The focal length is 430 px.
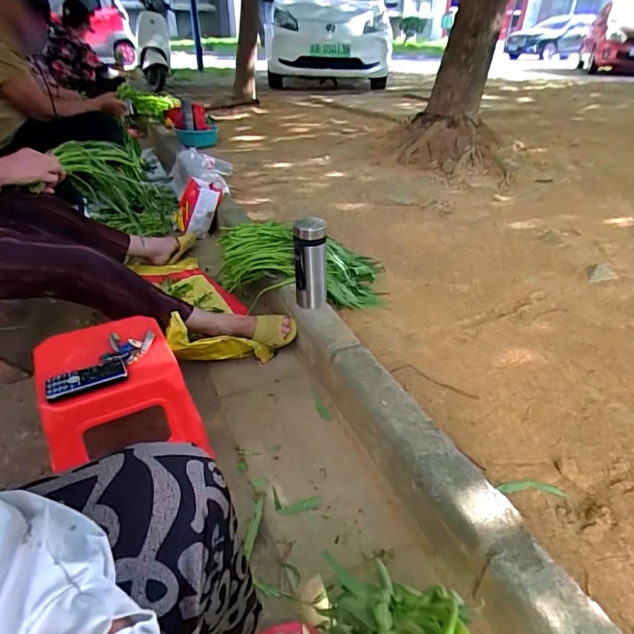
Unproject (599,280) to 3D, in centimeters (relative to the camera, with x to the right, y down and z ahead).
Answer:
(90.1, -11.7, 137.7)

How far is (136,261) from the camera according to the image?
1.506 metres

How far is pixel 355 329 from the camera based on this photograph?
1.157 meters

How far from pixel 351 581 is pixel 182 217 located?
1.432 metres

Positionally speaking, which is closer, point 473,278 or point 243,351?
point 243,351

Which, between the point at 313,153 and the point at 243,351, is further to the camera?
the point at 313,153

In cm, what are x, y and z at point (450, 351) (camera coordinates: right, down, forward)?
(34.0, 8.7, 109.8)

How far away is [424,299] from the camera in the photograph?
131.1 cm

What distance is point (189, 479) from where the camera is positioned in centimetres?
34.7

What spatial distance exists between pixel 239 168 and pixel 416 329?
5.116ft

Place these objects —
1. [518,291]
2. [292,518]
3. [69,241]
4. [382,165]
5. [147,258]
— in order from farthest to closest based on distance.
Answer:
[382,165] > [147,258] > [518,291] > [69,241] > [292,518]

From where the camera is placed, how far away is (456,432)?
87.6 cm

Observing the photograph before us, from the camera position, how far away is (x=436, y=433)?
795mm

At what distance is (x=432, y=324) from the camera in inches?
46.87

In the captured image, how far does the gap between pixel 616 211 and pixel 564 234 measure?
45.1 centimetres

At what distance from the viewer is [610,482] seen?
0.781 metres

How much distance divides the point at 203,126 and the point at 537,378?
2.274m

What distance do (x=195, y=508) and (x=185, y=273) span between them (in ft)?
4.070

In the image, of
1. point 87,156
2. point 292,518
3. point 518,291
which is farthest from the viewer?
point 518,291

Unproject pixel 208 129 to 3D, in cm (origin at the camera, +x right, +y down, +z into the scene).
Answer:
(-61.7, -106.5, 245.7)

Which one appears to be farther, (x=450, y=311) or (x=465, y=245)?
(x=465, y=245)

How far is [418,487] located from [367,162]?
1966mm

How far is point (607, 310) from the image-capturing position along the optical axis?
48.96 inches
